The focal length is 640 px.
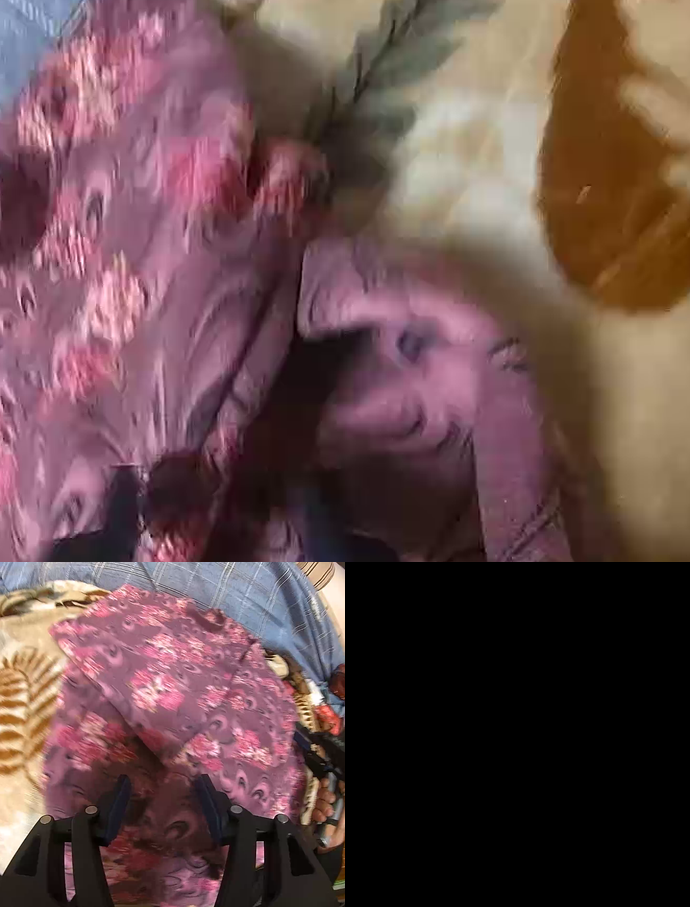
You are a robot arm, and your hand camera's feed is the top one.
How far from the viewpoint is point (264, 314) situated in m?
0.13

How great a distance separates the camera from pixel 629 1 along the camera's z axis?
125 mm

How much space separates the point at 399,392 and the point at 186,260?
6.1 cm

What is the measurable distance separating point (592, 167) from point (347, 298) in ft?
0.20

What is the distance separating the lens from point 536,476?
96mm

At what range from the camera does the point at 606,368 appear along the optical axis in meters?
0.11

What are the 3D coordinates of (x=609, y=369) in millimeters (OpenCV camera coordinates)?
(51, 16, 114)

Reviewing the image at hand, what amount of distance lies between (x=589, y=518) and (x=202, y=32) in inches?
8.29

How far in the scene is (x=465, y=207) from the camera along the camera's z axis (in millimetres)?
150

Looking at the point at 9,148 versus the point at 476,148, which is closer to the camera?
the point at 476,148

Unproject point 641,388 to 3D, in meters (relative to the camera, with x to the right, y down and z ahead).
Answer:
(0.055, 0.018, 0.108)

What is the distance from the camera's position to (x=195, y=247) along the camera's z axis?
0.15 m

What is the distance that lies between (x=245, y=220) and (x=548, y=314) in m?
0.07

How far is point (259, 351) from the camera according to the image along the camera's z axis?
0.13 metres

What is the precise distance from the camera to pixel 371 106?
18.7 centimetres

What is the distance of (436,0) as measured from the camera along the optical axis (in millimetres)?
188

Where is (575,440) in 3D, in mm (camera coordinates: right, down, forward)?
(44, 29, 113)

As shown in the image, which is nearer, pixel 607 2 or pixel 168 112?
pixel 607 2

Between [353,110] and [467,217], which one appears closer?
[467,217]

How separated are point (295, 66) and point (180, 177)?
0.08m

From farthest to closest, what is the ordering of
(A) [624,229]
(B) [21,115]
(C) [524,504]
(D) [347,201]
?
(B) [21,115]
(D) [347,201]
(A) [624,229]
(C) [524,504]

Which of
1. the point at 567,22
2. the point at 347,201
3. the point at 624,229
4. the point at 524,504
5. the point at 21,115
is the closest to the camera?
the point at 524,504

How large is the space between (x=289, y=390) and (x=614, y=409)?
0.235 feet
